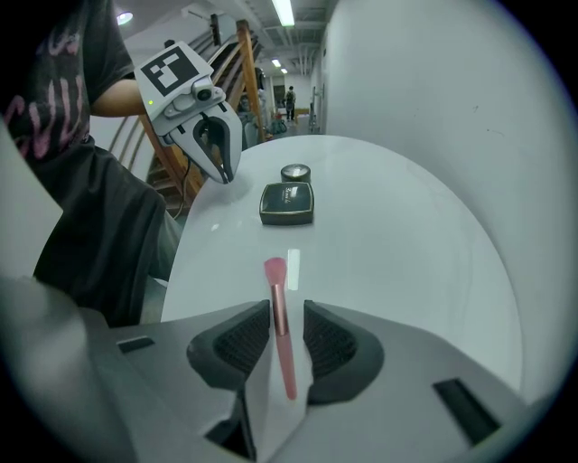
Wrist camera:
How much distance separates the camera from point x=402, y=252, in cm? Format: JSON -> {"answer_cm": 12.9}
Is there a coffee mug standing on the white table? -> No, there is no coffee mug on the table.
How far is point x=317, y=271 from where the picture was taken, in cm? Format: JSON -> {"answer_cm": 12.7}
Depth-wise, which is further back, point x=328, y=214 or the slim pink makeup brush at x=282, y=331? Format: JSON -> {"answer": "point x=328, y=214"}
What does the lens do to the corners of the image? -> Darkens them to black
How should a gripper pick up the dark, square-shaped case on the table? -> Close the jaws gently on two opposite sides of the case and lift it while keeping it level.
